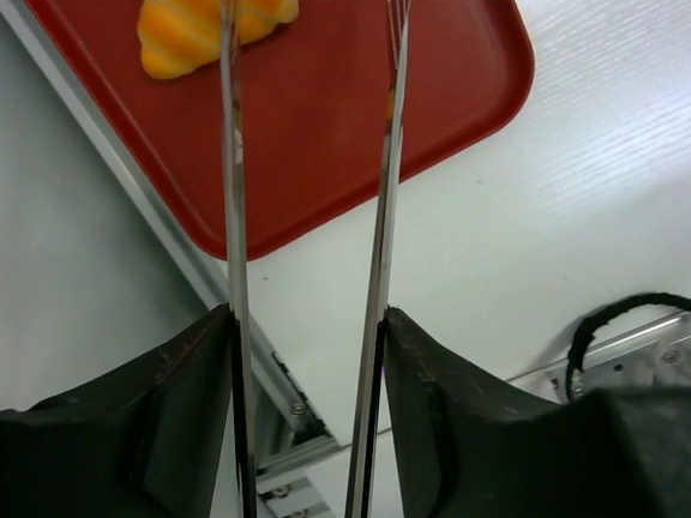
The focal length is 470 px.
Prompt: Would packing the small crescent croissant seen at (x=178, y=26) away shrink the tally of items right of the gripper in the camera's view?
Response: No.

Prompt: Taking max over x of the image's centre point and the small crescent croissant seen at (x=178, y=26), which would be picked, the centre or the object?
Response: The centre.

